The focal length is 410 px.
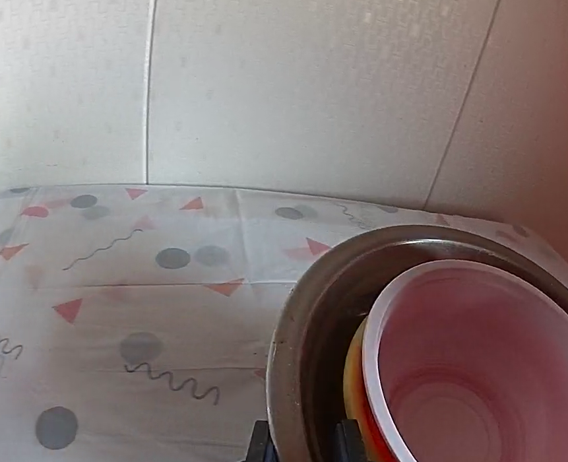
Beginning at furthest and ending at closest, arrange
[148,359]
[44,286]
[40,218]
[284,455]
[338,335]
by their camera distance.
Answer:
[40,218] → [44,286] → [148,359] → [338,335] → [284,455]

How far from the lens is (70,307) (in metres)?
0.288

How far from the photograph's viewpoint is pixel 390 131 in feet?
1.665

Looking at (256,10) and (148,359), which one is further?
(256,10)

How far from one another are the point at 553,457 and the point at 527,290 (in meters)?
0.073

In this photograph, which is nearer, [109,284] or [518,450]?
[518,450]

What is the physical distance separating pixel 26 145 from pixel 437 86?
1.645 ft

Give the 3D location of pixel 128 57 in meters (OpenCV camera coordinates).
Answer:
(-0.162, -0.193, 0.384)

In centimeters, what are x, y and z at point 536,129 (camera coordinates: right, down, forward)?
(38.5, -18.2, 53.9)

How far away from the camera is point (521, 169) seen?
1.898 ft

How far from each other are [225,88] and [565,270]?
505 millimetres

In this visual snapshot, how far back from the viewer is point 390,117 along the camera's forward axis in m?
0.496

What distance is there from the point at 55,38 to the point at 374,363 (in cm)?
43.5

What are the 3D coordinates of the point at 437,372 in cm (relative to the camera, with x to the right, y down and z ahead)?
(6.9, 6.1, 16.4)

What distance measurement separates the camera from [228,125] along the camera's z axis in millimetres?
458

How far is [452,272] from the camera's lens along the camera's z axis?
0.155 m

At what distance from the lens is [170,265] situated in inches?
13.67

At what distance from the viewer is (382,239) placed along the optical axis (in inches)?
6.72

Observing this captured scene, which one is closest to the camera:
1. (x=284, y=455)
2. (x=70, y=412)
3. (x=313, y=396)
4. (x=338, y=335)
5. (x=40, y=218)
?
(x=284, y=455)

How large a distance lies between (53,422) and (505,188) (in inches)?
26.37

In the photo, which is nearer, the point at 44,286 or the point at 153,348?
the point at 153,348

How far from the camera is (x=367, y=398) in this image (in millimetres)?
107

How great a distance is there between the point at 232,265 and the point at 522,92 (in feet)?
1.575
